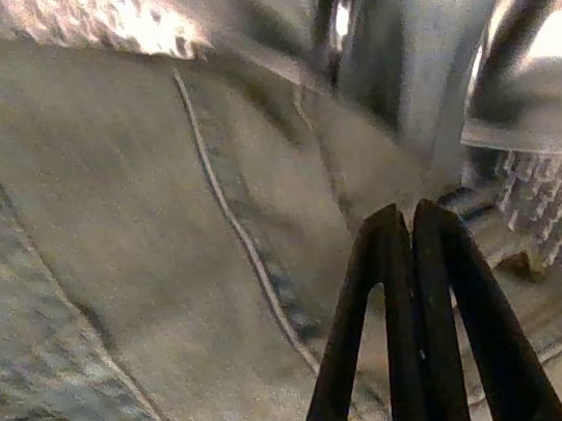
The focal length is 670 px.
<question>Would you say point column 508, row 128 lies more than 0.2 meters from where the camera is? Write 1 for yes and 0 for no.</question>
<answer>1</answer>
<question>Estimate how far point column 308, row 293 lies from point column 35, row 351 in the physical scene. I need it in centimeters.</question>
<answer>7.6 centimeters</answer>
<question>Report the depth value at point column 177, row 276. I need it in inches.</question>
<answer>Roughly 7.7 inches.</answer>
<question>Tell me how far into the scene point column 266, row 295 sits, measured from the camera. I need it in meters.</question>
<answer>It's about 0.200 meters away.</answer>
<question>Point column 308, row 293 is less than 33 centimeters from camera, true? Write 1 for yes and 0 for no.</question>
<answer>1</answer>
